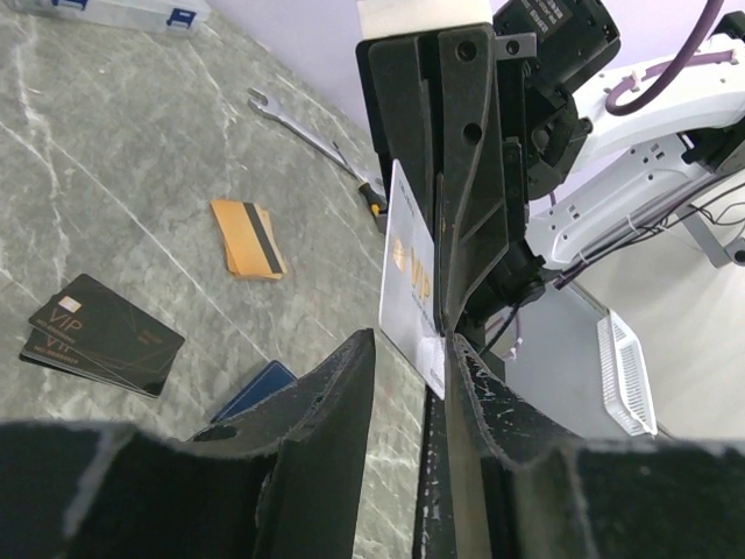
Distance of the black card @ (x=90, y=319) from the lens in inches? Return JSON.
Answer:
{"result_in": 13.6}
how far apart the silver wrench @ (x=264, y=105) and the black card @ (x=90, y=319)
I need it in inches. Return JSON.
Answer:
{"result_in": 15.1}
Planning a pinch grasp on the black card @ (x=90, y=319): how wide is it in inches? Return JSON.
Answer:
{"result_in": 2.0}
